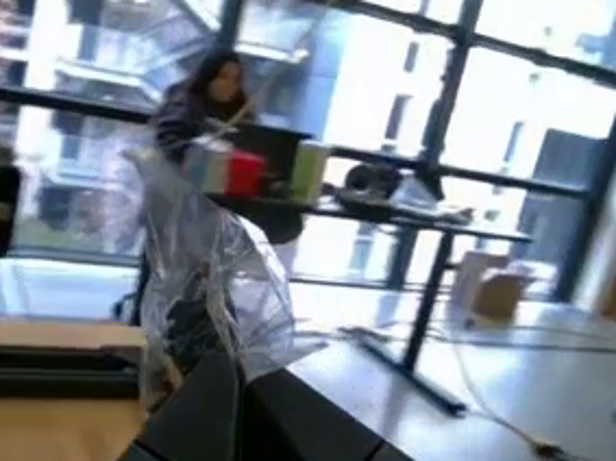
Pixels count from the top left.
Need the farther of the surface at <247, 18> and the surface at <364, 177> from the camera.
=> The surface at <247, 18>
need distance the surface at <99, 281> to the surface at <29, 127>
Report lengths in meters.
=> ~0.85 m
Tell me how far into the scene the surface at <7, 1> sits, measured from the camera. Report lengths in meters.
=> ~3.18 m
How far is the surface at <525, 288> from me, looking through this camera? Report lengths in meters.
=> ~4.79 m
nearer the camera? the surface at <99, 281> or the surface at <558, 135>
=> The surface at <99, 281>
Measure how far the surface at <525, 288> and the surface at <364, 177> are from each other. Report lengths in meters.
=> ~2.21 m
From where this photo was taken, how far away is the surface at <29, 127>? Report lengths in meters.
=> ~3.36 m
